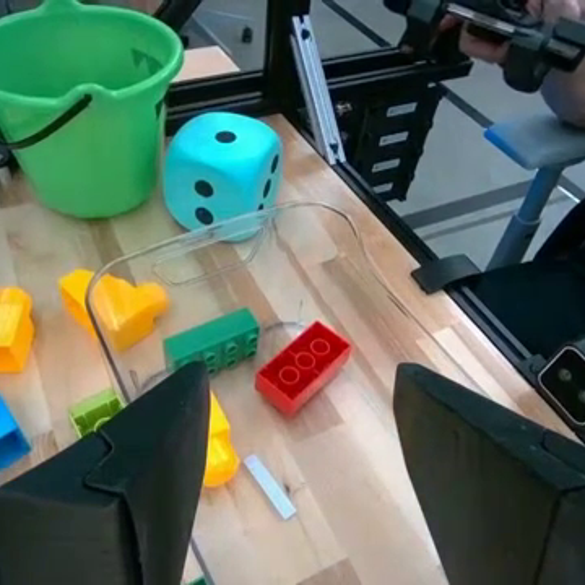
For avoiding the cyan die located at (221, 171), which lateral direction is correct for the gripper? right
What lateral direction should the gripper take to retreat from the green plastic brick located at (218, 343)? right
To put the cyan die located at (221, 171) at the green plastic brick located at (218, 343), which way in the frame must it move? Answer with up or down. down
